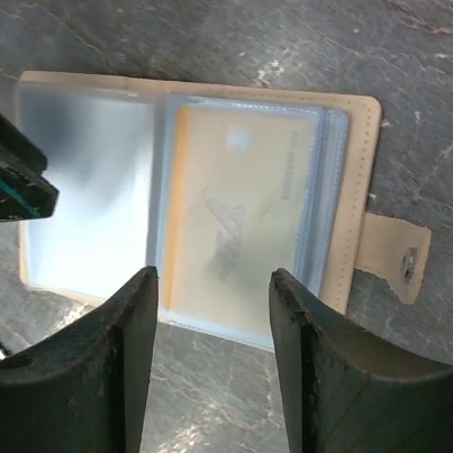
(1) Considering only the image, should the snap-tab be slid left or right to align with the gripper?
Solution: left
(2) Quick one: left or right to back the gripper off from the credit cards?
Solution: left
